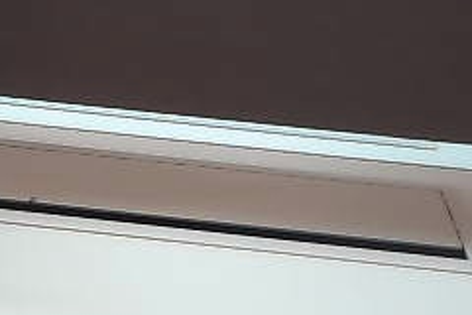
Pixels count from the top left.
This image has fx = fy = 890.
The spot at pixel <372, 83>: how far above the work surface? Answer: It's 0.056 m up.
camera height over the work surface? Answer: It's 0.226 m up.
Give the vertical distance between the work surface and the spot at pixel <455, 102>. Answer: It's 0.048 m up.
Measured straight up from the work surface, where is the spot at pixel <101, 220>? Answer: Its height is 0.000 m.
